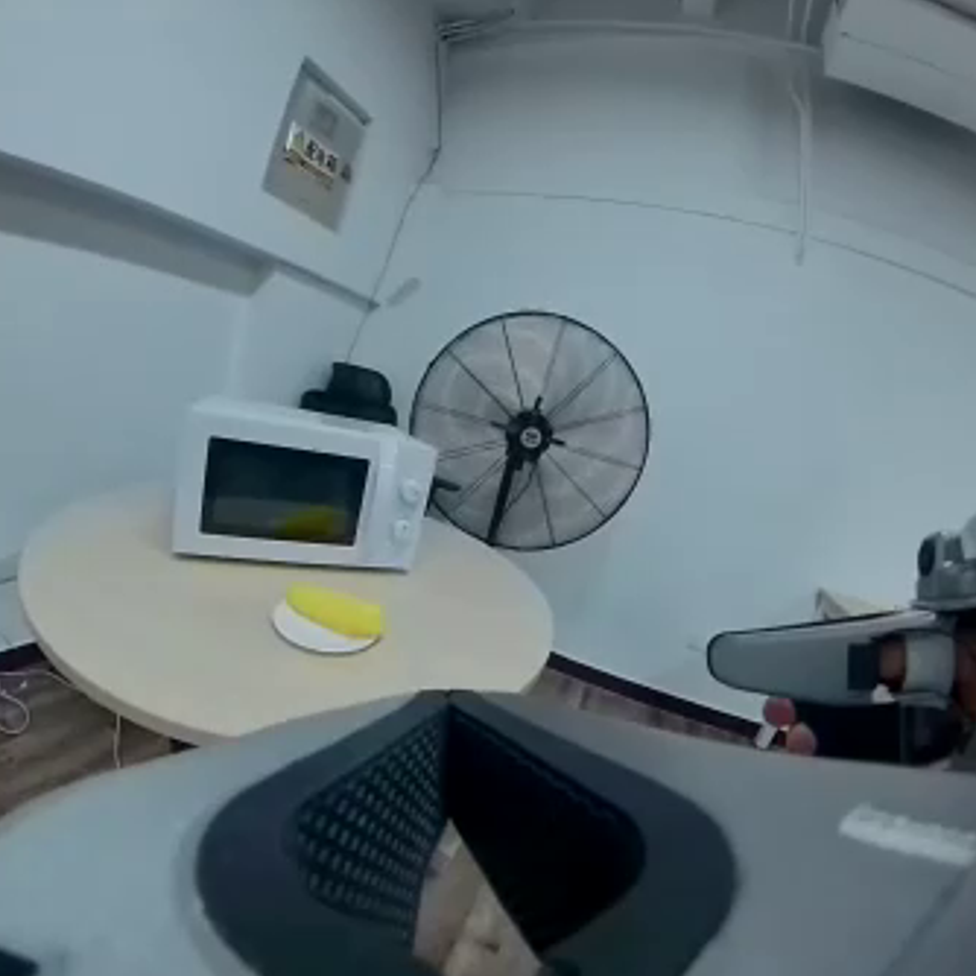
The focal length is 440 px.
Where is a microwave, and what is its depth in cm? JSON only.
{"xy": [273, 480], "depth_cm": 70.9}
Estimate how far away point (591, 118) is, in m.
1.617
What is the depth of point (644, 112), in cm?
152.1
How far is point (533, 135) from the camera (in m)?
1.740
